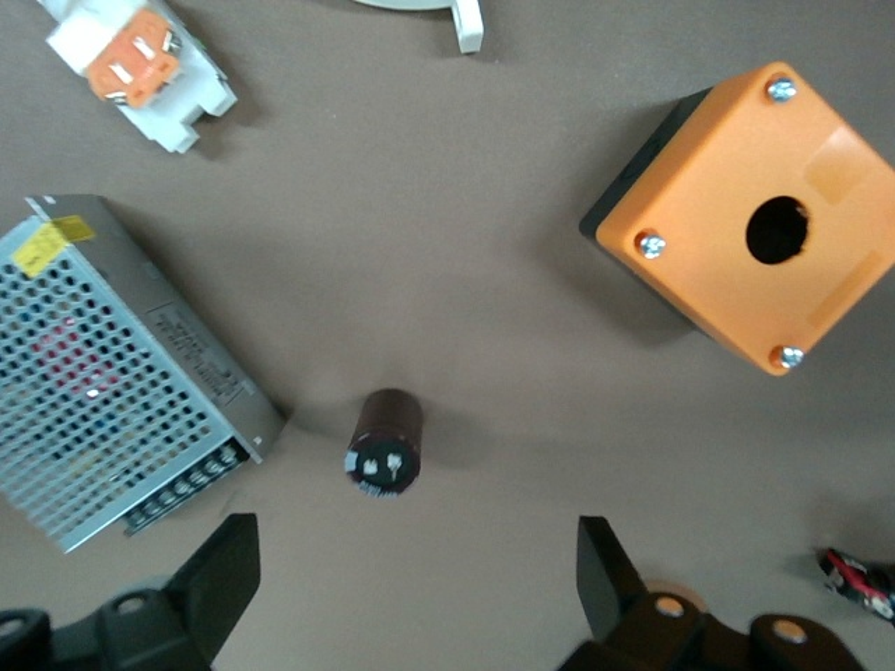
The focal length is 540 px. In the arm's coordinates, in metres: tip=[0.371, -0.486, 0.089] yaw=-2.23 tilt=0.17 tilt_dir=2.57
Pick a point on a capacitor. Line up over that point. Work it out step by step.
Capacitor: at (385, 441)
Where the gripper would land: (423, 465)
Error right in the picture: about -0.014 m
Error up in the picture: about 0.012 m
Picture right, in the arm's axes = (cos(yaw), sin(yaw)) = (cos(-2.23), sin(-2.23)) = (-0.612, -0.790)
Picture up, in the arm's axes = (-sin(yaw), cos(yaw)) = (0.790, -0.612)
Move = error right * picture right + error up * picture up = -0.014 * (-0.612, -0.790) + 0.012 * (0.790, -0.612) = (0.018, 0.004) m
Goal = tip + move = (0.371, -0.486) + (0.018, 0.004) = (0.389, -0.482) m
Distance to move = sqrt(0.018^2 + 0.004^2) = 0.018 m
Lined up already (within 0.02 m)? 0.018 < 0.02, so yes
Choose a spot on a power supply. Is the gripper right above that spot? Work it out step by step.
Power supply: at (105, 362)
Where the gripper would land: (423, 465)
Error right in the picture: about -0.121 m
Error up in the picture: about 0.044 m
Picture right, in the arm's axes = (cos(yaw), sin(yaw)) = (cos(-2.23), sin(-2.23)) = (-0.612, -0.790)
Picture up, in the arm's axes = (-sin(yaw), cos(yaw)) = (0.790, -0.612)
Move = error right * picture right + error up * picture up = -0.121 * (-0.612, -0.790) + 0.044 * (0.790, -0.612) = (0.109, 0.069) m
Goal = tip + move = (0.371, -0.486) + (0.109, 0.069) = (0.480, -0.417) m
Distance to move = sqrt(0.109^2 + 0.069^2) = 0.129 m
Lined up (within 0.02 m)? 0.129 >= 0.02, so no
